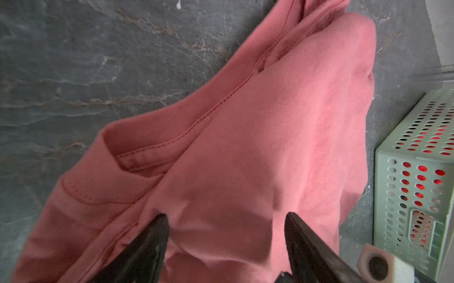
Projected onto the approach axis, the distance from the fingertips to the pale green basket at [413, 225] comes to 10.1 centimeters.
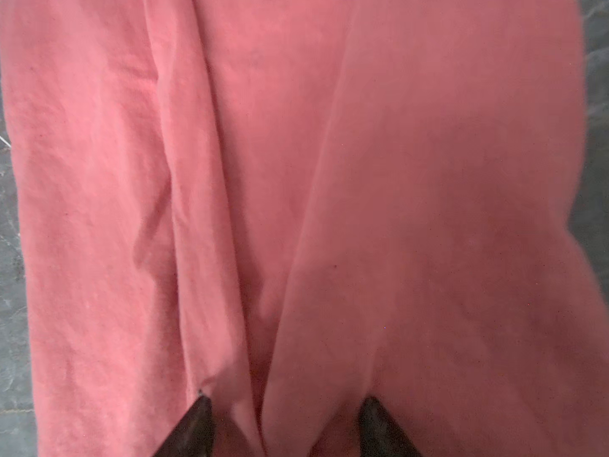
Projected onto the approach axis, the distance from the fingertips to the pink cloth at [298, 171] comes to 4.2 centimeters.
